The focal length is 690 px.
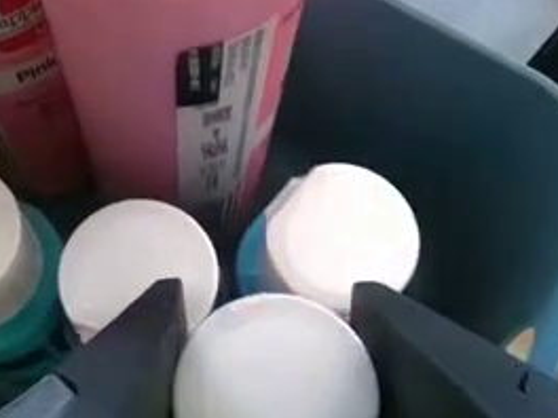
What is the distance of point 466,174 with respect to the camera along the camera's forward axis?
19.0 centimetres

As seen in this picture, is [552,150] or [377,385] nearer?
[377,385]

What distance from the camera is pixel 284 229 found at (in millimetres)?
118

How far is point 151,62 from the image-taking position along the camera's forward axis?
0.113 meters

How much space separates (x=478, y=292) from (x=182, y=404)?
0.129m

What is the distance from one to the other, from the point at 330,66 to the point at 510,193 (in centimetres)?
5.7

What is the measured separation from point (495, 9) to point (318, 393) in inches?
54.16

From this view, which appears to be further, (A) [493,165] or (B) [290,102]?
(B) [290,102]

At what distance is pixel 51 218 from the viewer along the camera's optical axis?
0.212 metres

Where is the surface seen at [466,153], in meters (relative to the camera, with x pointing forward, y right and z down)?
(0.186, 0.049, -0.015)

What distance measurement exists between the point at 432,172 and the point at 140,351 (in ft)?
0.447

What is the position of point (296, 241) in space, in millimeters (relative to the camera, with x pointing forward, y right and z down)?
(117, 3, 5)

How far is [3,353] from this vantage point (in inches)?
5.19

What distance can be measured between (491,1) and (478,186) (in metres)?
1.271

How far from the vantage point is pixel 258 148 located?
16.6cm

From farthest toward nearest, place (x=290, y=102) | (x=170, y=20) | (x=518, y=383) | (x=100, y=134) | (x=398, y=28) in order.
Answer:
(x=290, y=102) → (x=398, y=28) → (x=100, y=134) → (x=170, y=20) → (x=518, y=383)

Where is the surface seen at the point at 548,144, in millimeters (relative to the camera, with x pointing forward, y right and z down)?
(166, 62, -15)

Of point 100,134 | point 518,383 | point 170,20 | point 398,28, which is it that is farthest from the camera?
point 398,28

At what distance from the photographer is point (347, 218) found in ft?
0.393

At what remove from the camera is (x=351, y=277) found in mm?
116

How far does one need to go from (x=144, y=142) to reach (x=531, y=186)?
0.313 ft

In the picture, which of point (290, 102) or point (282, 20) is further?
point (290, 102)

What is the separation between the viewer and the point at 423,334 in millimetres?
86
